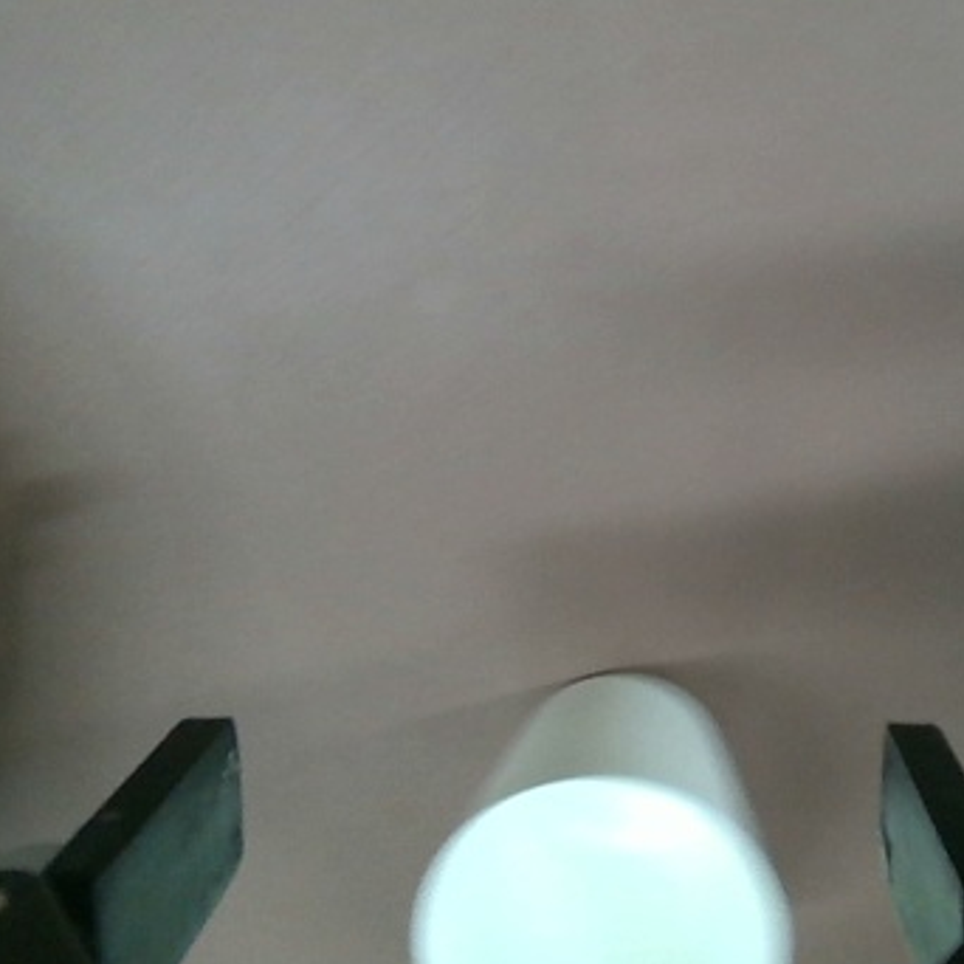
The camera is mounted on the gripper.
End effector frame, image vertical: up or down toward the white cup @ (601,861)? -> Move the hand down.
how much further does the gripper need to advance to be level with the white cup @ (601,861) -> I'd say 2.3 in.
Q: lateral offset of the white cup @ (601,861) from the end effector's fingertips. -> 0.2 in right, roughly.
